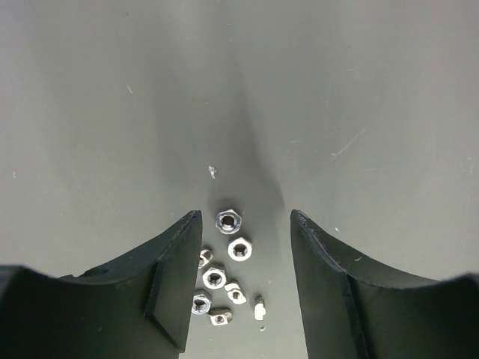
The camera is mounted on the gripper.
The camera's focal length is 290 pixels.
Query: Which object is farther from the gripper's fingertips in 3D space, the tiny silver hexagonal nut at (220,315) or the round nut at (240,248)?
Result: The tiny silver hexagonal nut.
Query: How should the round nut at (240,248) be displaced, using the camera's left/right, up/down and forward/back directions, so that it sits where the hex nut at (228,220) is? (in cm)
Result: Left 0.7 centimetres, up 1.7 centimetres, back 0.6 centimetres.
